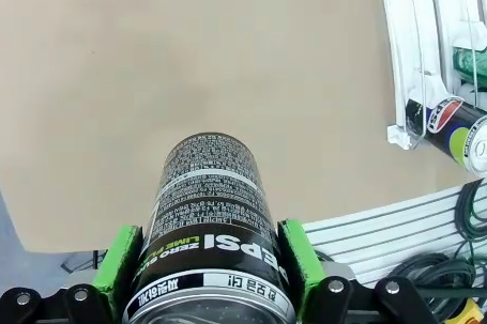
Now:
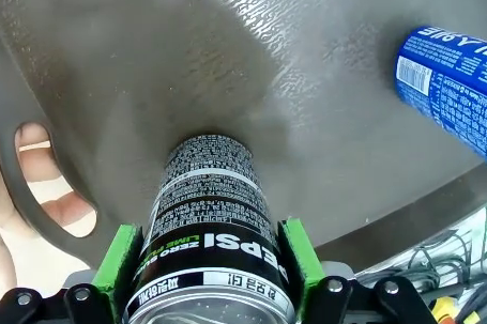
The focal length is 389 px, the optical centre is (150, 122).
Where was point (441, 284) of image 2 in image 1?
[474, 284]
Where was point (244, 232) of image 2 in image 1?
on the gripper
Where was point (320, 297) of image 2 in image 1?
on the gripper
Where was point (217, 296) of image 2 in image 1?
moved
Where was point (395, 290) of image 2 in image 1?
on the gripper
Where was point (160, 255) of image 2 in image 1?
on the gripper
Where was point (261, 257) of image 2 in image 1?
on the gripper
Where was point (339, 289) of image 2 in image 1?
on the gripper
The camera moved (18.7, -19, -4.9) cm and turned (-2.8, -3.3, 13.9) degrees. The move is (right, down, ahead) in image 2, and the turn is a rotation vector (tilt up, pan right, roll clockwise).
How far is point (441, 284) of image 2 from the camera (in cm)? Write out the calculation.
Same point in image 1: (474, 284)
Lens distortion: too large to triangulate
Depth ≈ 57.9 cm
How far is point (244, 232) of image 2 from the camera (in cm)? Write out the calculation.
Same point in image 1: it moves with the camera, so can't triangulate
Depth ≈ 11.6 cm
